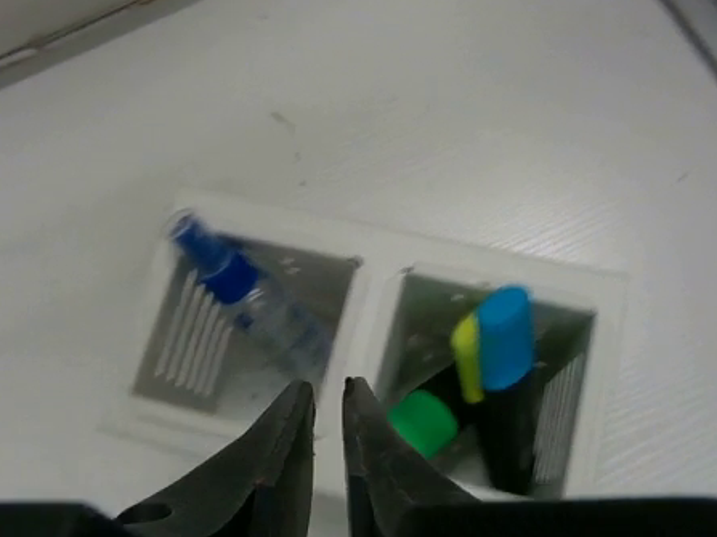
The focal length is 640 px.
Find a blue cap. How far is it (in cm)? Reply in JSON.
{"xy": [506, 313], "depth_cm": 22.6}
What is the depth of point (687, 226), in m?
0.369
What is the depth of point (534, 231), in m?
0.379
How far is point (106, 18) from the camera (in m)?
0.467
